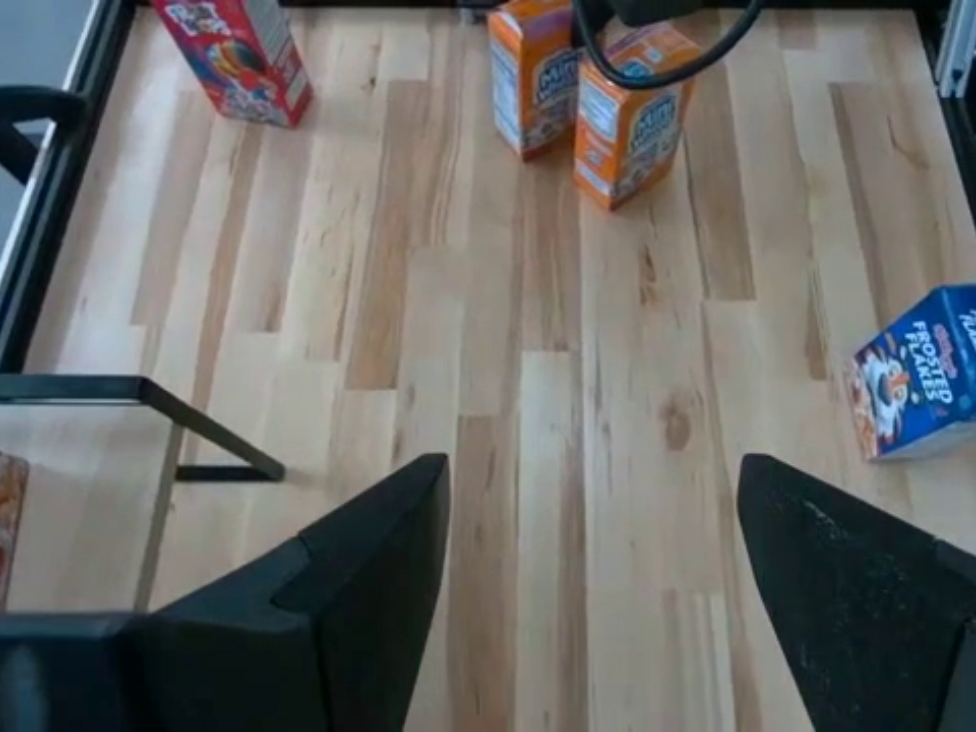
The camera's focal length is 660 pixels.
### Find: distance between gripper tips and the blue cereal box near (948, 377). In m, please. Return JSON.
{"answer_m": 0.333}

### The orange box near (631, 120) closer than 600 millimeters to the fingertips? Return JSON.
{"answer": true}

